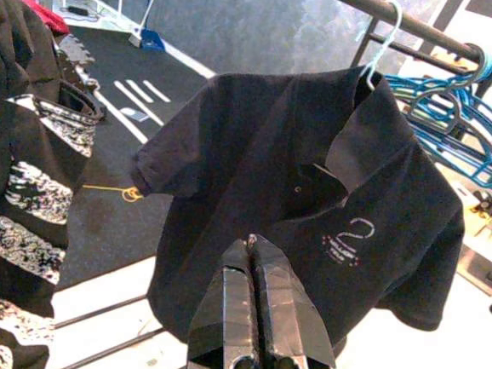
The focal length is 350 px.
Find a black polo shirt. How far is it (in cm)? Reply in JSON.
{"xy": [311, 162], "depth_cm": 45.5}
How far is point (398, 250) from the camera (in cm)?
48.4
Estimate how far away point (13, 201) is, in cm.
28.4
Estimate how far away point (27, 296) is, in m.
0.345
